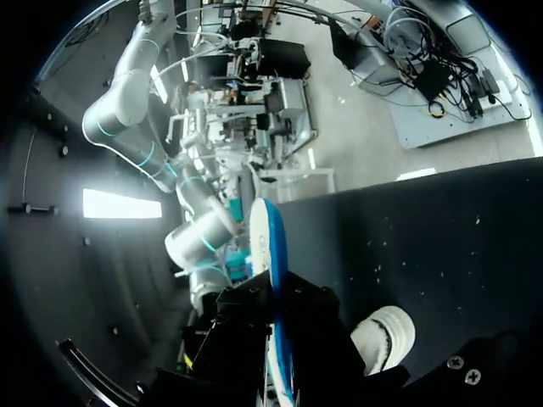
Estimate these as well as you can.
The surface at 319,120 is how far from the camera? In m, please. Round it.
About 1.57 m.
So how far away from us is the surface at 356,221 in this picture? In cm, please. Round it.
25 cm from the camera.
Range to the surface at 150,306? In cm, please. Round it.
Around 307 cm.
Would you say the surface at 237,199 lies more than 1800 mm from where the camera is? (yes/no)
yes
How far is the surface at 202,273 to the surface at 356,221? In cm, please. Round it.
Best guess: 35 cm.
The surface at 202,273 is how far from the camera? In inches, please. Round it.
That's 15 in.
